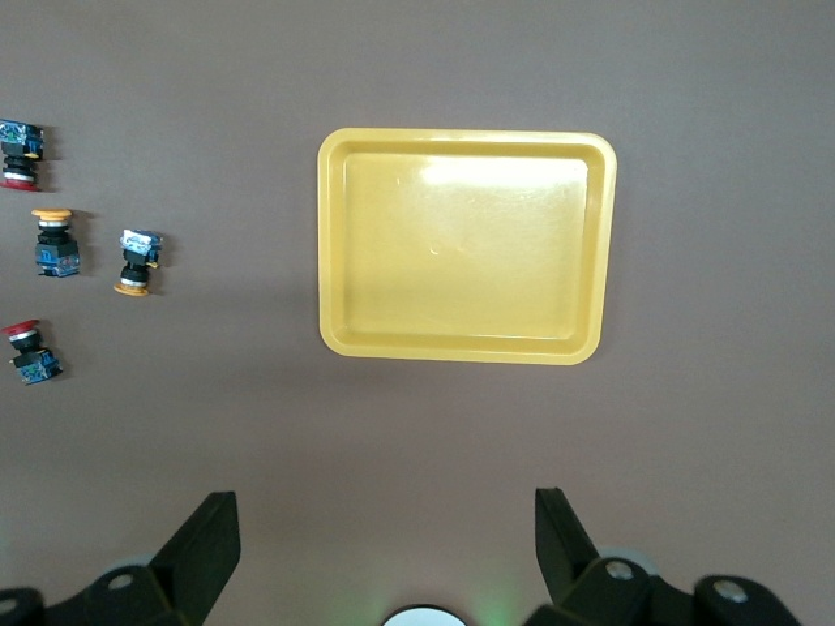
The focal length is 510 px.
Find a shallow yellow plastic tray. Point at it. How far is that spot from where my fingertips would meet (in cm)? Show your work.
Where the fingertips would meet: pixel (387, 498), depth ≈ 16.4 cm
Shallow yellow plastic tray: pixel (465, 354), depth ≈ 60.3 cm
Forward = object depth − fingertip depth = 60.3 − 16.4 = 43.9 cm
Right of the fingertips ≈ 6.4 cm
Down from the fingertips ≈ -1.3 cm
Total distance = √(forward² + right² + down²) = √(43.9² + 6.4² + (-1.3)²) = 44.4 cm
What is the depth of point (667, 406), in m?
0.62
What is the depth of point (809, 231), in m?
0.57
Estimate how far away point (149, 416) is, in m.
0.67
